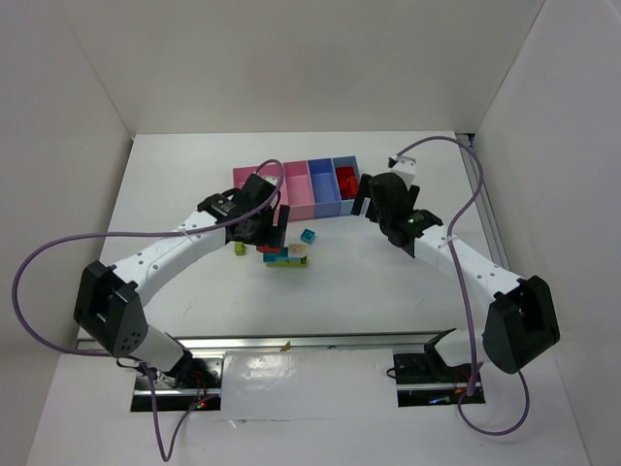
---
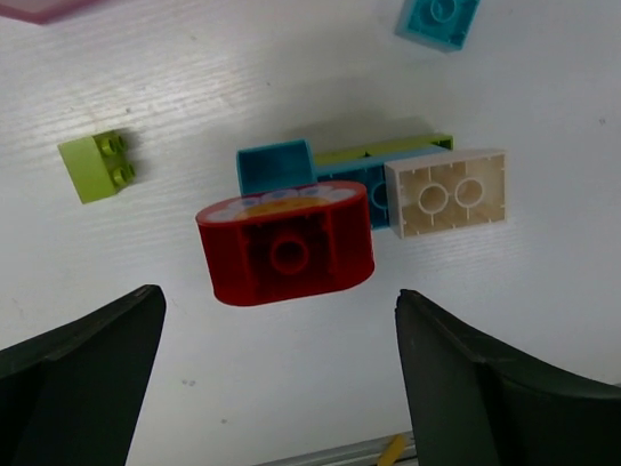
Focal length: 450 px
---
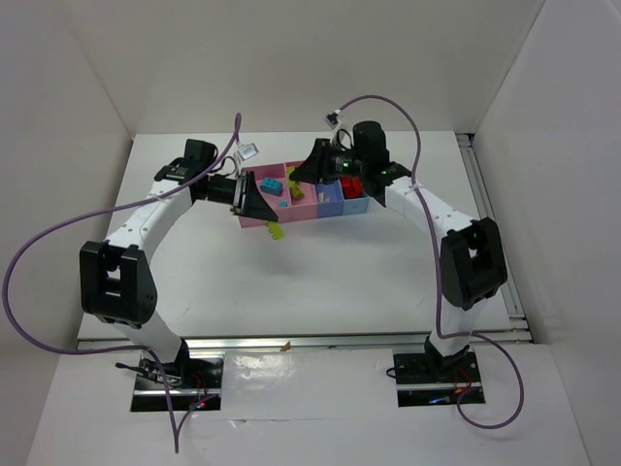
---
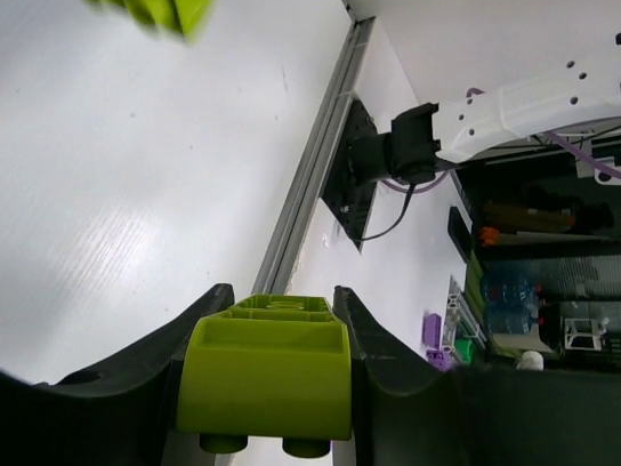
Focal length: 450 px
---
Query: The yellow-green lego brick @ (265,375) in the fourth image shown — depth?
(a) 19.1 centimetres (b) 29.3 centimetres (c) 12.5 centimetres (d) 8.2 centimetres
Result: d
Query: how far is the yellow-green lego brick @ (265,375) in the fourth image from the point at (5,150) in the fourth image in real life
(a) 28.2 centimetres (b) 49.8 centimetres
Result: a
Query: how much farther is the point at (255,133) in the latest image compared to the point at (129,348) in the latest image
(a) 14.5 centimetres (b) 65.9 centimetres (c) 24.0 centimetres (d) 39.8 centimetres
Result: d
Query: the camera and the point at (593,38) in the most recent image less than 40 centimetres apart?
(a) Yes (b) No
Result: b
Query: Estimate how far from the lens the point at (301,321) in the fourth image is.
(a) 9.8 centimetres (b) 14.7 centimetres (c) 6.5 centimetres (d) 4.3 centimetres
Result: a
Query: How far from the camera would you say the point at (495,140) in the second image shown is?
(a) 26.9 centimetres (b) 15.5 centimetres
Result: a
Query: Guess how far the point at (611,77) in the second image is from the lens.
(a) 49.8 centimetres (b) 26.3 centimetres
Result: b
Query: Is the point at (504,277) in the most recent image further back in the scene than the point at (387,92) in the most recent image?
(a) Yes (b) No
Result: a
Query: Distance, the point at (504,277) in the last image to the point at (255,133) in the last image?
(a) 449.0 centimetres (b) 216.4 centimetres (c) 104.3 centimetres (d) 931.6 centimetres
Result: a
